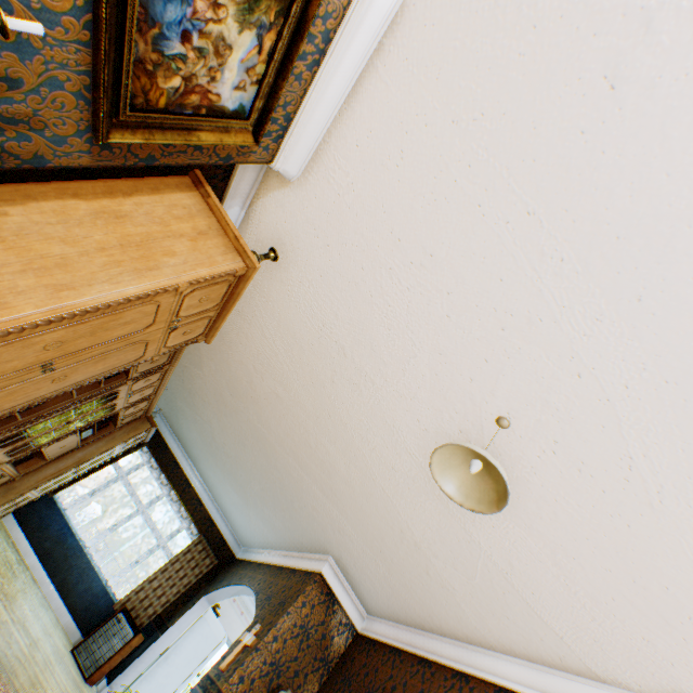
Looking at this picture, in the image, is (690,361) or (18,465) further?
(18,465)

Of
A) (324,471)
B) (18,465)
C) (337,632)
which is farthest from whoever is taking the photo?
(18,465)

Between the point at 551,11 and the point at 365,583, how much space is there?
599 cm

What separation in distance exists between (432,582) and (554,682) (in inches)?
49.1

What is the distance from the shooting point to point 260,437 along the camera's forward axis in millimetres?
5387

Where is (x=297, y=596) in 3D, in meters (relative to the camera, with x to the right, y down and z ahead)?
(-0.72, 3.65, 5.06)

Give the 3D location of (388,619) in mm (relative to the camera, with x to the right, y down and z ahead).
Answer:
(592, 3884, 4922)

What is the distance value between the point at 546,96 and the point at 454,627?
4962 mm

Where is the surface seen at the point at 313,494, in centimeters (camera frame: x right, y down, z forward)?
(-47, 211, 495)

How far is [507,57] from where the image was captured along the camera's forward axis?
1749 millimetres

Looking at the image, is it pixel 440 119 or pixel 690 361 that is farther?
pixel 440 119

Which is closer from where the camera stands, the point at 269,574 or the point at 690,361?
the point at 690,361

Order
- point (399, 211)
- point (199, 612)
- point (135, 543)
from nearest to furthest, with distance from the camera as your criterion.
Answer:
point (399, 211) < point (199, 612) < point (135, 543)

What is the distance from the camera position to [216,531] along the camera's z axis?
8.31m

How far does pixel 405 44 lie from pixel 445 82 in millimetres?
348

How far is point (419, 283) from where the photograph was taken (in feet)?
8.39

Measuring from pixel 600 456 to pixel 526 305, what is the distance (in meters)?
1.07

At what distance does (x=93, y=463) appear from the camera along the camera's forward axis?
6.65m

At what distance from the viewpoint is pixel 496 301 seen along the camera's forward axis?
7.36 feet

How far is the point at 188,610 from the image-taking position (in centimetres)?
716

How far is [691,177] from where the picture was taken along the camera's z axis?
150cm

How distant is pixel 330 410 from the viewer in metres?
3.90

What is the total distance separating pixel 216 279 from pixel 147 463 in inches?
294
